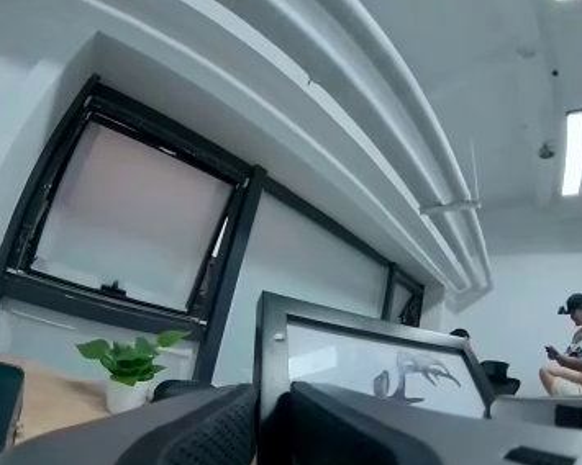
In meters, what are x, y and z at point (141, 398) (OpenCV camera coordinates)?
(-0.319, 0.350, 0.399)

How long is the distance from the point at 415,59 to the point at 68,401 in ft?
9.267

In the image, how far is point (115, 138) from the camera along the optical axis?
0.964 meters

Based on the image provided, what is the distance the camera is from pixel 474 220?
1716 mm

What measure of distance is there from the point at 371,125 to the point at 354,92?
204 mm

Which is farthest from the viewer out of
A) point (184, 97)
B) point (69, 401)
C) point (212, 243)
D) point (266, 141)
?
point (212, 243)

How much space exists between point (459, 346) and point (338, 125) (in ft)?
4.191

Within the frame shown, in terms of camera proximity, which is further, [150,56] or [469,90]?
[469,90]

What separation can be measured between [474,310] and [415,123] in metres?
3.387

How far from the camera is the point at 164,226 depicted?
1.121 m

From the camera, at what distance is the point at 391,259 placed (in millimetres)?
2337

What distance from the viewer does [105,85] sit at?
85.2 centimetres

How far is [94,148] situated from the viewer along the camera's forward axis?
904mm

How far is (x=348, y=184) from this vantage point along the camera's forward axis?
146.9cm

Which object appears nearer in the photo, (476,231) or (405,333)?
(405,333)

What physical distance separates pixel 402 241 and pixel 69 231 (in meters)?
2.175

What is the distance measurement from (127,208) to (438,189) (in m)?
1.835

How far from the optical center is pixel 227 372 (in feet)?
3.809

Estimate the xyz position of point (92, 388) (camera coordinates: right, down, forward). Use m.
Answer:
(-0.492, 0.376, 0.425)

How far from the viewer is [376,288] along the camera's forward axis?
2260mm

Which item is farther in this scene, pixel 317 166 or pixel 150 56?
pixel 317 166

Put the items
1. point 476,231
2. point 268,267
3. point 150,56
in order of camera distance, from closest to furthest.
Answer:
point 150,56, point 268,267, point 476,231

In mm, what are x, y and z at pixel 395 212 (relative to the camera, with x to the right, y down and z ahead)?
(809, -170, 1861)
